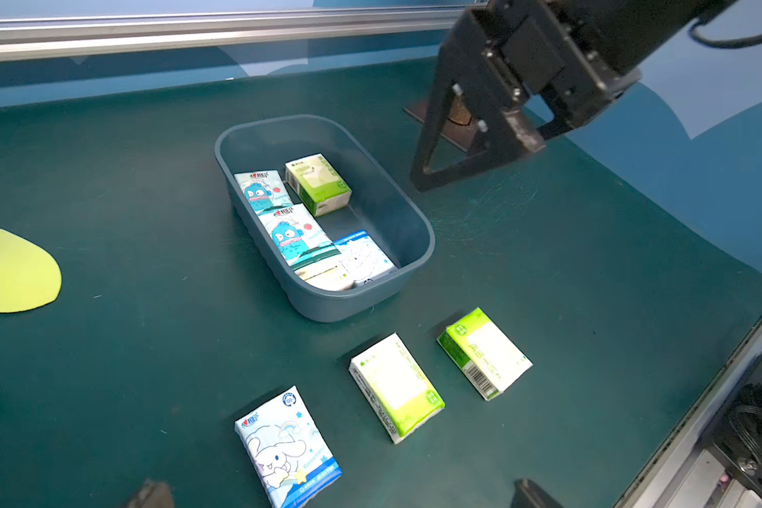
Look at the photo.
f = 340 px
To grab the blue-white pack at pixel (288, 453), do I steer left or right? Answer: Left
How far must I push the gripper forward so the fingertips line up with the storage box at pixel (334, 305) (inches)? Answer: ~7.9 inches
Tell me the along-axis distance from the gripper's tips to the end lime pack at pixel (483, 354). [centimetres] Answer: ~19.5 centimetres
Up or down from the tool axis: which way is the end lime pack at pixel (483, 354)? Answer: Down
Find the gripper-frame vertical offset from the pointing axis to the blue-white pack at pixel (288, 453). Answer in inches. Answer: Down by 4.7 inches
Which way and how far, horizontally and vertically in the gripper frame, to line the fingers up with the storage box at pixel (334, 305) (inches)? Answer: Left by 0.2 inches, then down by 2.4 inches
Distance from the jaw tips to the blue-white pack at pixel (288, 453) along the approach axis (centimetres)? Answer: ~10.6 centimetres
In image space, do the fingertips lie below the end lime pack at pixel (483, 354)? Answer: Yes
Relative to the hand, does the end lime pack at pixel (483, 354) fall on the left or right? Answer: Right
